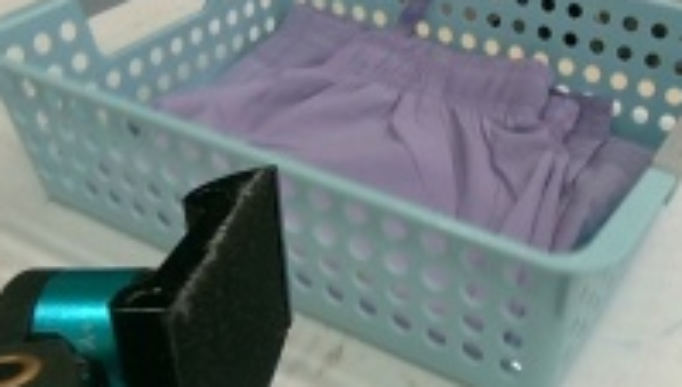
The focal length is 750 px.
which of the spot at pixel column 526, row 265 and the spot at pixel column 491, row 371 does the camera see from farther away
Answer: The spot at pixel column 491, row 371.
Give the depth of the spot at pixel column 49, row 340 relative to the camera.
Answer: 8.0 centimetres.
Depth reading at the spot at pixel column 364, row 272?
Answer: 26.7 centimetres.
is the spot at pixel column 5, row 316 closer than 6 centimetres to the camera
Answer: No.
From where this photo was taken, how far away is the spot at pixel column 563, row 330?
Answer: 22.9 centimetres.
